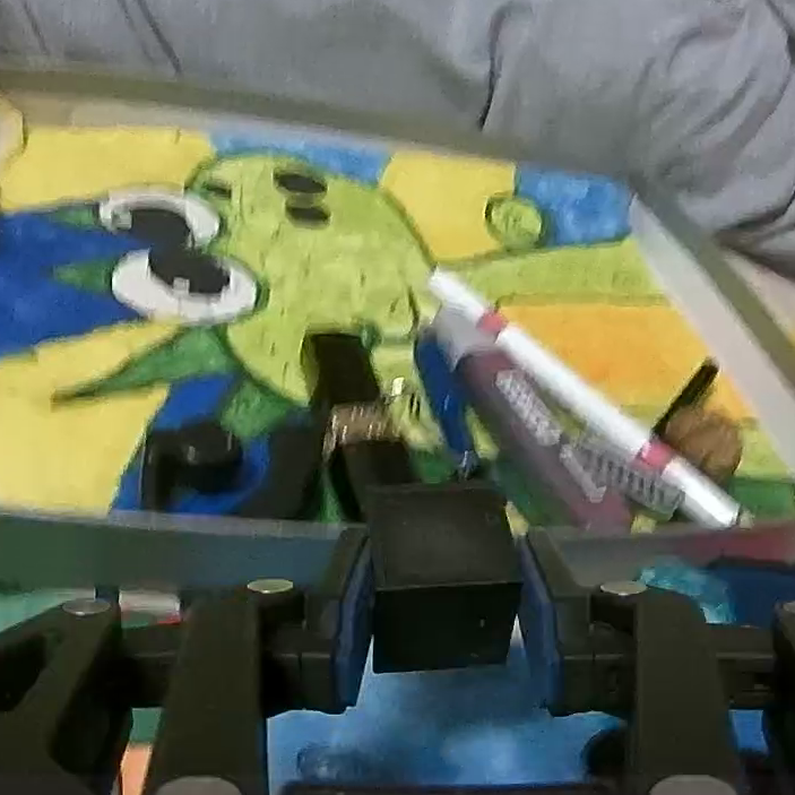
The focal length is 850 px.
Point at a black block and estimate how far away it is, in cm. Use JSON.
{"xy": [444, 590], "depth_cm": 12.9}
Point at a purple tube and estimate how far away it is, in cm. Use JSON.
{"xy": [541, 432], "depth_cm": 26.9}
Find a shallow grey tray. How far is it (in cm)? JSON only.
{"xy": [759, 325], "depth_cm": 36.0}
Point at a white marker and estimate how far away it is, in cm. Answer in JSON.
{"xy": [586, 398], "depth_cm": 29.5}
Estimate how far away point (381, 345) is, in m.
0.306
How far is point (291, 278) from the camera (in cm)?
32.2
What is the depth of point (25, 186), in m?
0.313
